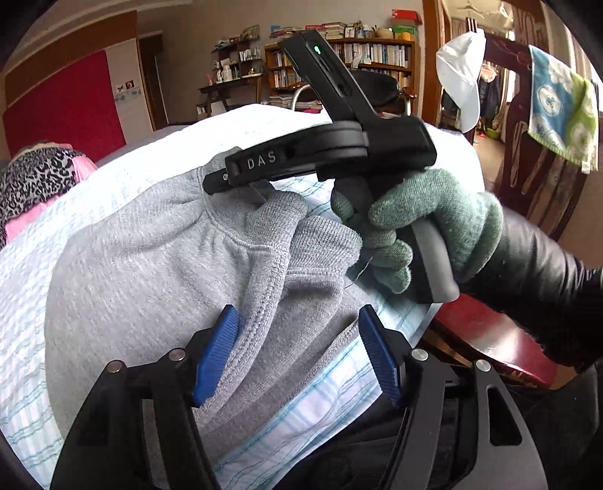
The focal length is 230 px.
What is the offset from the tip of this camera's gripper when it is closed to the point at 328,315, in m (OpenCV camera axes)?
(0.016, 0.002, -0.009)

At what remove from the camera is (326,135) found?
0.100m

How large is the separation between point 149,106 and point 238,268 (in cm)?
424.7

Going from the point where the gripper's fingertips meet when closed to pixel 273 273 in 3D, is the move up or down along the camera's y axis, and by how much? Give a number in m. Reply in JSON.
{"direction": "up", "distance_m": 0.022}

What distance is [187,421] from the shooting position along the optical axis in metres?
0.045

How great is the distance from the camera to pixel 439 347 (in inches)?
11.86

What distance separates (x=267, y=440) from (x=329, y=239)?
0.136 m

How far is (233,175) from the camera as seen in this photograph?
0.421ft

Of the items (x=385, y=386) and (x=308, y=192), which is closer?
(x=385, y=386)

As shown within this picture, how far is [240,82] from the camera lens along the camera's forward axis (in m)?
2.245

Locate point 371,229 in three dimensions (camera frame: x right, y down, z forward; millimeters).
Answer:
(47, -12, 146)

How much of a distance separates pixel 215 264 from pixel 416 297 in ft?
0.469

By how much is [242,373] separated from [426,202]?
0.134 meters

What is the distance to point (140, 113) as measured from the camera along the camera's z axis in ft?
8.501

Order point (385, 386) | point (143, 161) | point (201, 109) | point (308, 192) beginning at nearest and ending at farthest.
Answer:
1. point (385, 386)
2. point (308, 192)
3. point (143, 161)
4. point (201, 109)

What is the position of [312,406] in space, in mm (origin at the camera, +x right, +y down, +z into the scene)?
(10, 107, 132)

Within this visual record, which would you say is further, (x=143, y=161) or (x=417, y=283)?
(x=143, y=161)

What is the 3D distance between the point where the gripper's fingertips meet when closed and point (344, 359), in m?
0.057

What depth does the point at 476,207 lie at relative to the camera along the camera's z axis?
117 millimetres

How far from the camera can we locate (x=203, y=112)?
3.070 metres

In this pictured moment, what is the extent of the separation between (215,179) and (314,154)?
0.294ft

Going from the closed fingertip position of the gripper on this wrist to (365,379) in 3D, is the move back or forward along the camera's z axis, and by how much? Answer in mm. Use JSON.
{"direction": "forward", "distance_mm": 26}

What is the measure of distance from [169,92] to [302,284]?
5629 millimetres

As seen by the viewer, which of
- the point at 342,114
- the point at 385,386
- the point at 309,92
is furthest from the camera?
the point at 309,92

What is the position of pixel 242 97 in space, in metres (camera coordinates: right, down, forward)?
(-0.816, -2.202, 2.790)

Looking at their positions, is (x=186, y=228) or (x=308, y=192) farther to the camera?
(x=308, y=192)

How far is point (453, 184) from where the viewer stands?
11.4 cm
